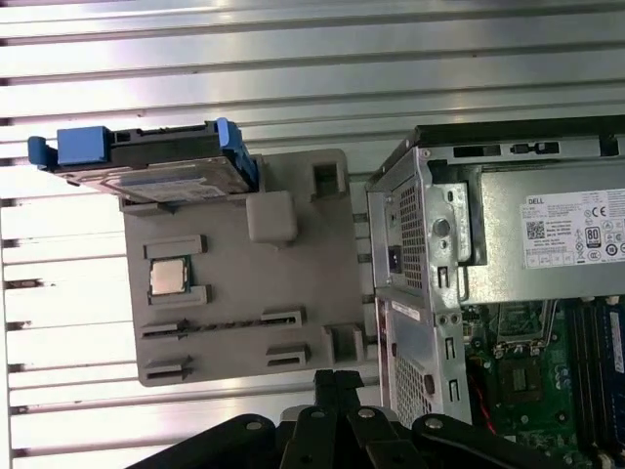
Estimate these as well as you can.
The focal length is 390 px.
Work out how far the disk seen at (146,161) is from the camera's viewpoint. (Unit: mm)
223 mm.
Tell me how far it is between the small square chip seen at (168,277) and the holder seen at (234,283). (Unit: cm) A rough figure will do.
6 cm.
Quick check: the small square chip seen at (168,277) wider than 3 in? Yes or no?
No.
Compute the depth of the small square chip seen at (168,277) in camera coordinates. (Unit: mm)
356 mm.
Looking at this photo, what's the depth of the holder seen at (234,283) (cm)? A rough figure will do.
37 cm.
